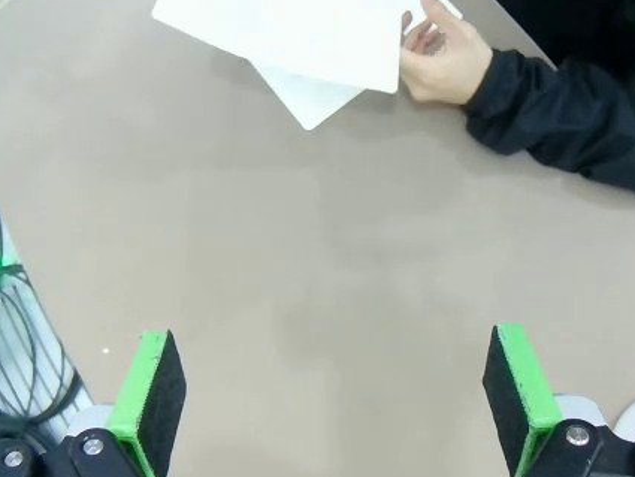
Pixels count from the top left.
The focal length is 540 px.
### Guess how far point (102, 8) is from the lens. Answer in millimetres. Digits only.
596

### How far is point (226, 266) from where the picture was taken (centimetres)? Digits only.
52.8

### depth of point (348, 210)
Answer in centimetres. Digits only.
51.9

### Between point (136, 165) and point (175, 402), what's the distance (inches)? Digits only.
18.5

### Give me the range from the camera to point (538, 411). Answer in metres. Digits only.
0.098

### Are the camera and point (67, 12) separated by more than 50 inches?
No.

